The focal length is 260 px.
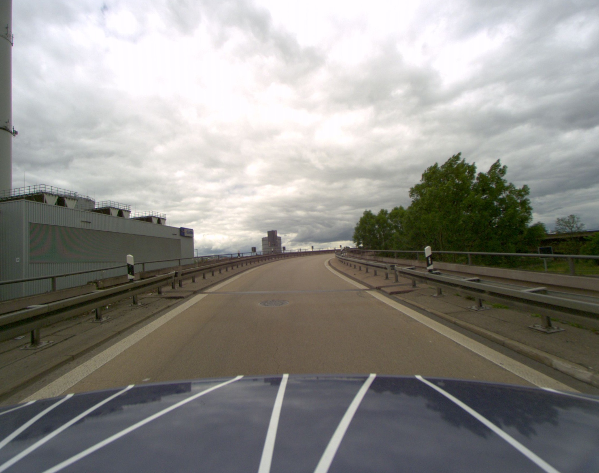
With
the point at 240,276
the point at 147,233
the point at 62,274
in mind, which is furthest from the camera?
the point at 147,233

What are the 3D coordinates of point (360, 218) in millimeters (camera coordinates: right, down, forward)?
(7412, -2119, 32150)

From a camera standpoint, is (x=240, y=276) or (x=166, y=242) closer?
(x=240, y=276)

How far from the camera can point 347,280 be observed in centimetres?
1241

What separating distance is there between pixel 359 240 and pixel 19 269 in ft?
133

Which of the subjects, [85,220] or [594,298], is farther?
[85,220]

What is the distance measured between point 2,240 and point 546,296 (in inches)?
1891

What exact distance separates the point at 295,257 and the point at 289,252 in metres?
1.29

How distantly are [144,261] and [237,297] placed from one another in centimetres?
4794

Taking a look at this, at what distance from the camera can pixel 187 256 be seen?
6119 cm

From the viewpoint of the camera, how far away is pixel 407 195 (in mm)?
15037

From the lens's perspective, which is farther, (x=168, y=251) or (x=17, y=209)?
(x=168, y=251)

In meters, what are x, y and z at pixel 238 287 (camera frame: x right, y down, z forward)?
(-2.49, 2.09, 10.29)

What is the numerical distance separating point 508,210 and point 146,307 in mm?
14371

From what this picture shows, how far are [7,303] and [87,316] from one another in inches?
1595

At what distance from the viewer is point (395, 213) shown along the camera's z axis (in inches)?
1156

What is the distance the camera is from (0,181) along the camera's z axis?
5290 centimetres

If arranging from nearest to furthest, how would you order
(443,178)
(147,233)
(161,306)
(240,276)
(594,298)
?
1. (594,298)
2. (161,306)
3. (443,178)
4. (240,276)
5. (147,233)

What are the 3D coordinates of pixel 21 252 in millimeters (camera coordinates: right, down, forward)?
(-33251, 1970, 29141)

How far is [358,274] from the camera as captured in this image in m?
13.8

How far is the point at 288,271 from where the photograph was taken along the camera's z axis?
58.3 ft

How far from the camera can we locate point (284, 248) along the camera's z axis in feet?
117

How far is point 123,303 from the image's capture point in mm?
5341
